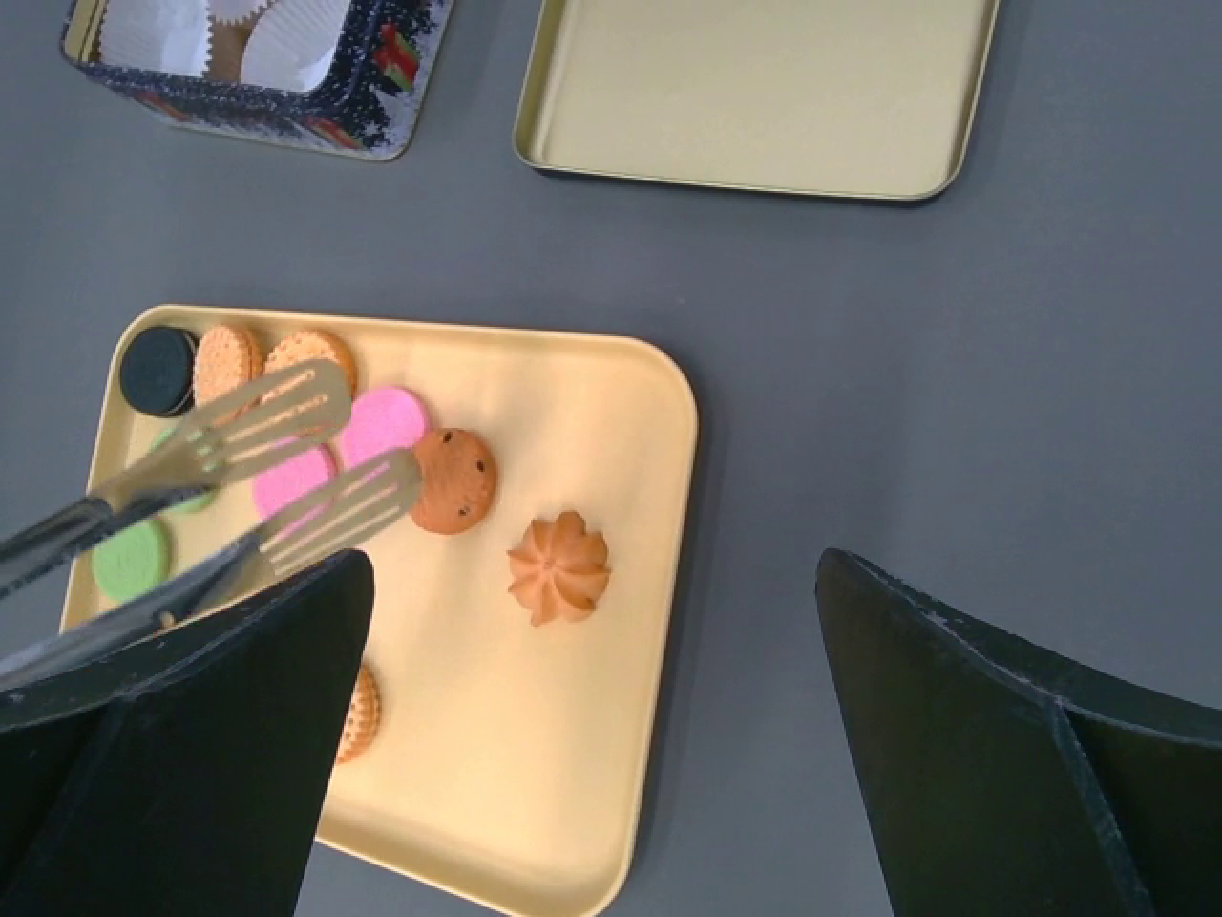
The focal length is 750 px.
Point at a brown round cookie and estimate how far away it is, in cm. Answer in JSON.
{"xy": [455, 459], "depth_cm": 30.6}
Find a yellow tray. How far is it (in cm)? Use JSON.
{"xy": [493, 791], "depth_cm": 29.7}
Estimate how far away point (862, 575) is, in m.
0.13
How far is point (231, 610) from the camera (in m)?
0.11
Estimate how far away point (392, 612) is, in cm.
32.0
